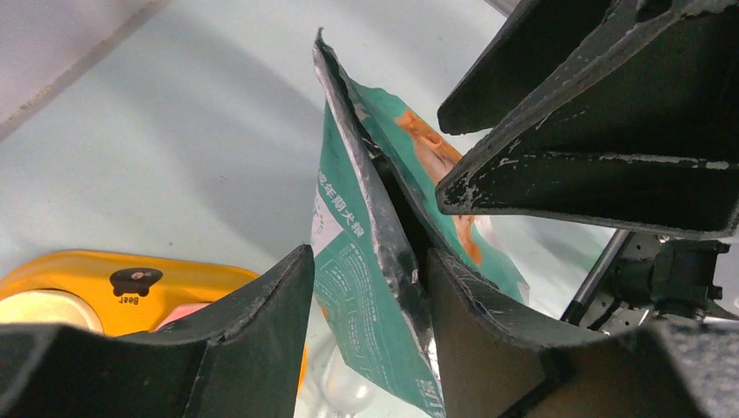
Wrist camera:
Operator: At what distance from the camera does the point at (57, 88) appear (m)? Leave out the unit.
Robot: 0.493
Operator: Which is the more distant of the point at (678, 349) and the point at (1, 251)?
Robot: point at (1, 251)
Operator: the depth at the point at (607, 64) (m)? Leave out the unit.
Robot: 0.084
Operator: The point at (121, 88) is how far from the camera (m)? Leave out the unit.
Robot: 0.501
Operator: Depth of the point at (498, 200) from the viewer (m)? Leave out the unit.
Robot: 0.124
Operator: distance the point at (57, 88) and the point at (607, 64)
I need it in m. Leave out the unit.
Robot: 0.637
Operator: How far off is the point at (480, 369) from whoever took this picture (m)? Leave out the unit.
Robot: 0.078
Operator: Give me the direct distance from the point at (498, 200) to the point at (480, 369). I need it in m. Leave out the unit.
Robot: 0.062
